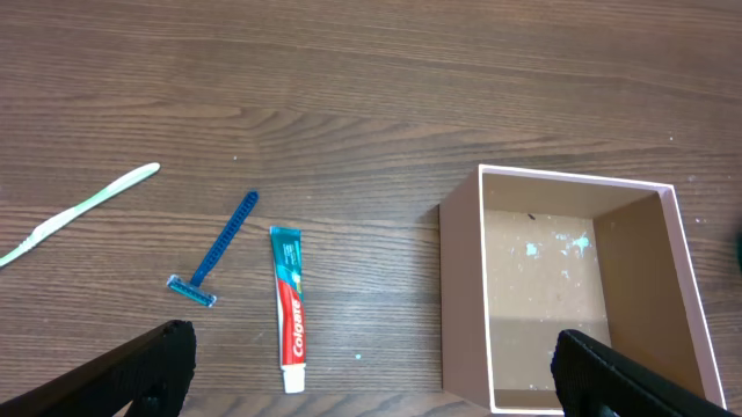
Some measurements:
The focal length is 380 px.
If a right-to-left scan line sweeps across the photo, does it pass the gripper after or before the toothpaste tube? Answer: Before.
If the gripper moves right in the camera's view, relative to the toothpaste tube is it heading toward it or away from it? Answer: Away from it.
